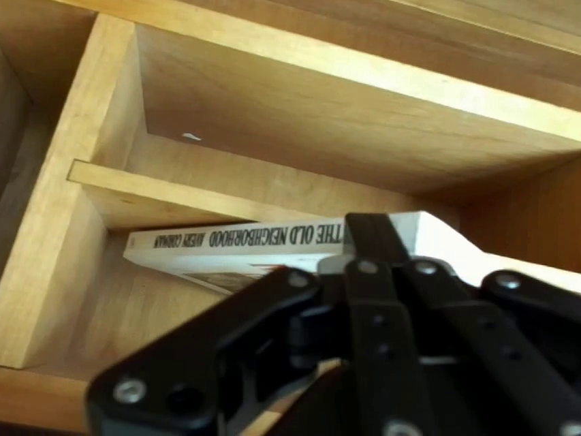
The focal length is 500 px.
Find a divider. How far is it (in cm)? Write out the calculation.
Location: (56, 251)
Endpoints: (14, 367), (135, 36)
Size in pixels = √((135 − 14)² + (367 − 36)²) = 352 px
Physical size ≈ 15.4 cm
Distance from the camera = focal length × physical size / size in pixels = 500 × 15.4 / 352 = 21.9 cm
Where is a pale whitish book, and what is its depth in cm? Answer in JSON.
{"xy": [223, 256], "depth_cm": 22.8}
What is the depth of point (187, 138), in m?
0.362
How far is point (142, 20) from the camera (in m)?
0.237
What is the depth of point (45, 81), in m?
0.313
